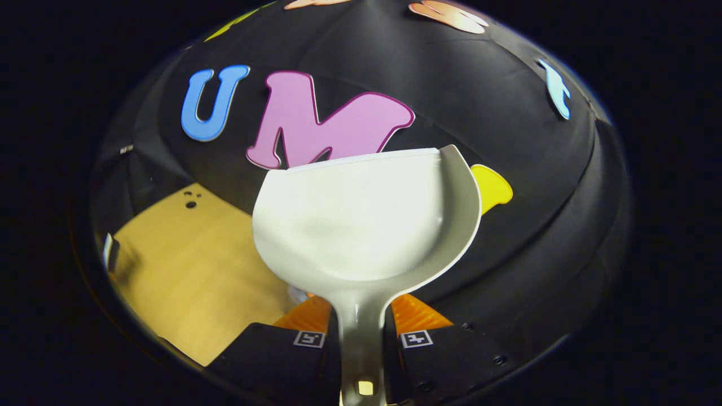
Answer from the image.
Query: Depth estimate for the surface at <436, 234>, please.
Result: Roughly 5.5 inches.
Query: Depth estimate for the surface at <293, 190>, please.
Result: Roughly 7.2 inches.
Query: Depth estimate for the surface at <297, 188>, please.
Result: Roughly 7.2 inches.
